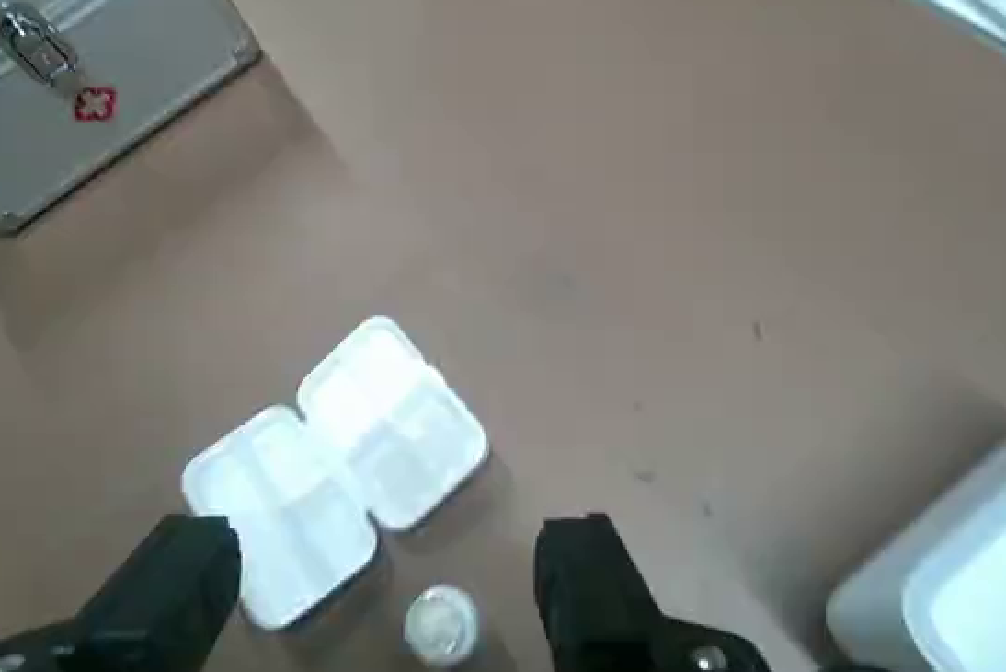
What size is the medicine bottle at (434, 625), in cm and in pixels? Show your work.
Actual size ≈ 3.4 cm
Edges: (405, 625), (479, 625)
Size in pixels = 479 - 405 = 74 px
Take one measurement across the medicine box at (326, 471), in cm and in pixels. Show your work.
Actual size ≈ 9.7 cm
Edges: (274, 406), (378, 537)
Size in pixels = √((378 - 274)² + (537 - 406)²) = 167 px
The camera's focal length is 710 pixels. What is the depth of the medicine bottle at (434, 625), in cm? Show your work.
Depth = focal length × actual size / size in pixels = 710 × 3.4 / 74 = 32.6 cm
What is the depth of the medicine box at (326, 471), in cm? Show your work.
Depth = focal length × actual size / size in pixels = 710 × 9.7 / 167 = 41.2 cm
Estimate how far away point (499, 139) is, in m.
0.481
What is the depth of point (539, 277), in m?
0.434
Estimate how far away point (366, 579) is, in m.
0.385
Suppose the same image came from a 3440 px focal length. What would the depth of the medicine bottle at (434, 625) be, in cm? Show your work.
Depth = focal length × actual size / size in pixels = 3440 × 3.4 / 74 = 158.1 cm
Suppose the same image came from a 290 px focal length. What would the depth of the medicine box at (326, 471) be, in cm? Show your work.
Depth = focal length × actual size / size in pixels = 290 × 9.7 / 167 = 16.8 cm
